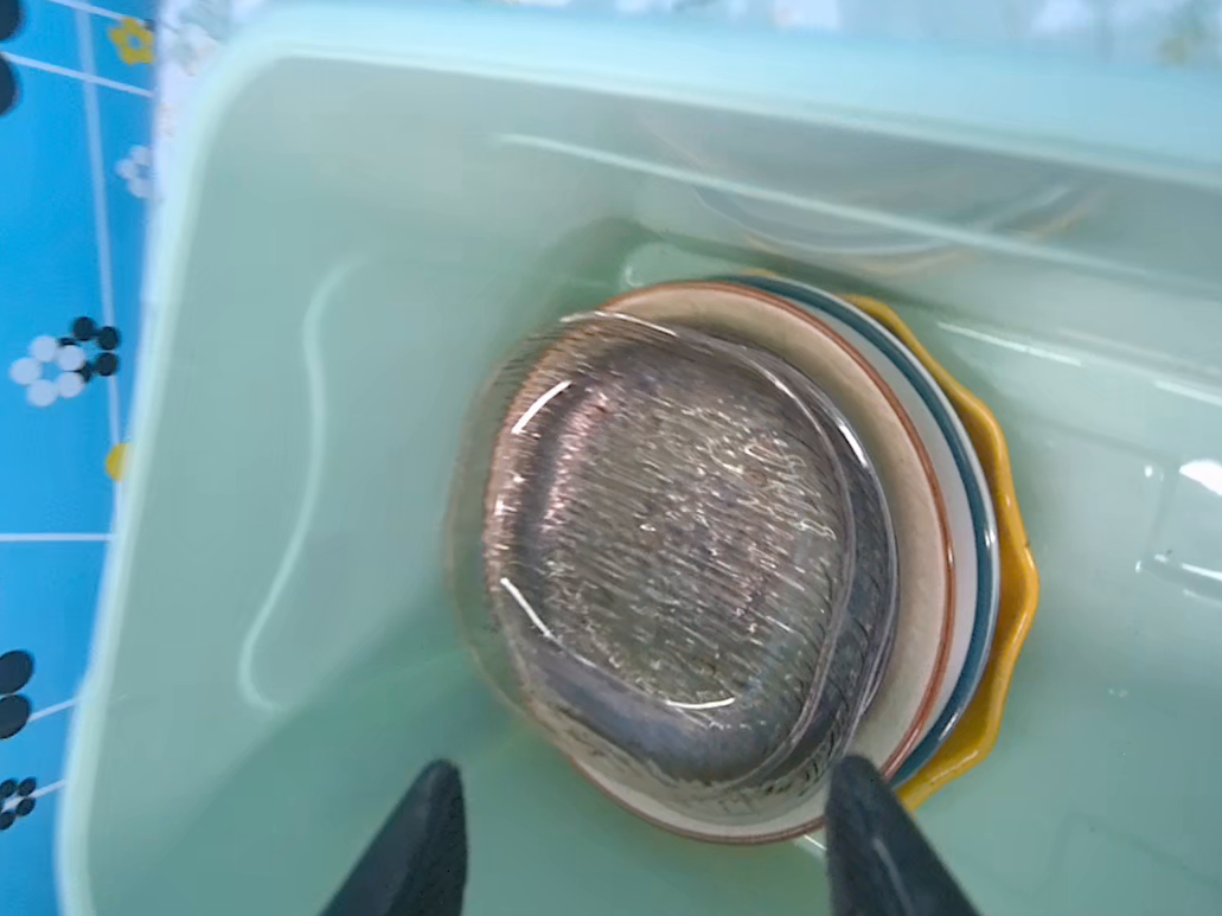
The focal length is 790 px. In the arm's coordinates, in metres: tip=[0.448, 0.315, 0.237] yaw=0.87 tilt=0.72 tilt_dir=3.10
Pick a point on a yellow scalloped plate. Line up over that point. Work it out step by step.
Yellow scalloped plate: pixel (974, 737)
Spot straight below the gripper: (885, 575)
Error right in the picture ≈ 0.021 m
Error up in the picture ≈ -0.051 m
Picture right, in the arm's axes = (cos(yaw), sin(yaw)) = (cos(0.87), sin(0.87)) = (0.645, 0.764)
Picture up, in the arm's axes = (-sin(yaw), cos(yaw)) = (-0.764, 0.645)
Move = error right × picture right + error up × picture up = 0.021 × (0.645, 0.764) + (-0.051) × (-0.764, 0.645) = (0.053, -0.017) m
Target = tip + move = (0.448, 0.315) + (0.053, -0.017) = (0.501, 0.298) m
Distance to move = √(0.053² + (-0.017)²) = 0.056 m
Lined up before the move (within 0.02 m)? 0.056 ≥ 0.02, so no
